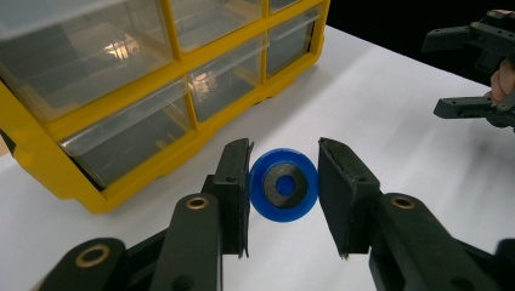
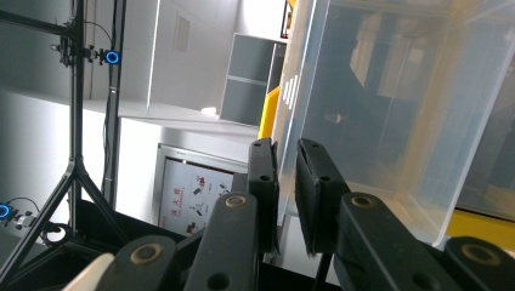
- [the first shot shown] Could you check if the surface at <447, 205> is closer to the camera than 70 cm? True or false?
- True.
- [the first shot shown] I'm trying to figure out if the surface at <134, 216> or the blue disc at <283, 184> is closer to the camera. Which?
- The closer one is the blue disc at <283, 184>.
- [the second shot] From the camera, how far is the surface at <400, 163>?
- It's about 14.6 cm away.
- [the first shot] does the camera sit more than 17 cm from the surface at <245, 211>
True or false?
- False.
